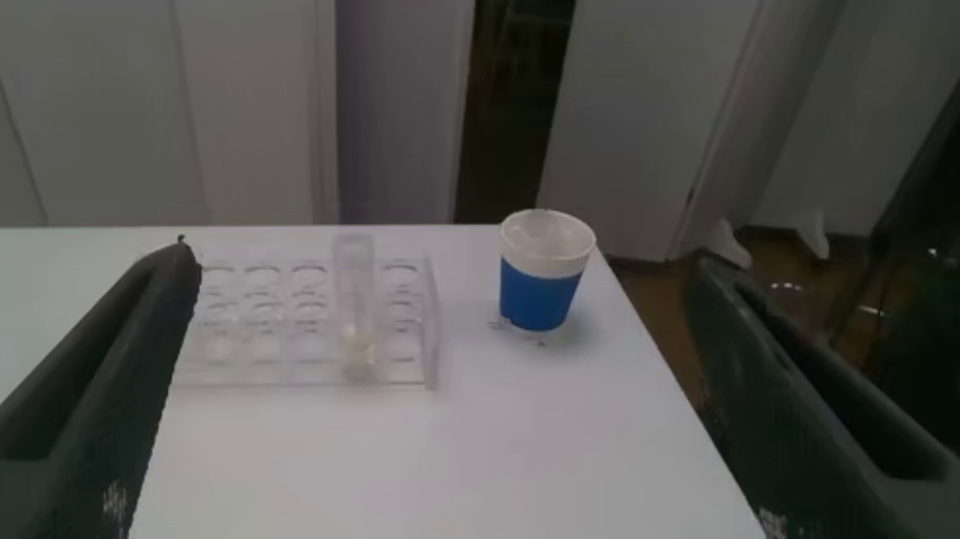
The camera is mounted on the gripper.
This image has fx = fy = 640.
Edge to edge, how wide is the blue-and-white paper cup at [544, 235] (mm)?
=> ~65 millimeters
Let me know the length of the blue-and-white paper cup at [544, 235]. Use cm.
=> ~10.2 centimeters
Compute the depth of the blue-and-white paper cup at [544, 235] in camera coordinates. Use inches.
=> ~20.3 inches
